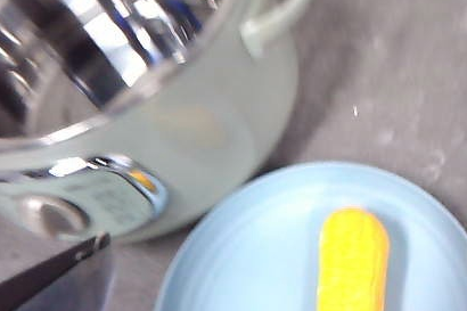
Would a small move of the gripper to the camera's left take it farther from the open steamer?
A. no B. yes

A.

Wedging a spacer between the corn and the open steamer, should it be placed just left or right of the open steamer in the image?
A. right B. left

A.

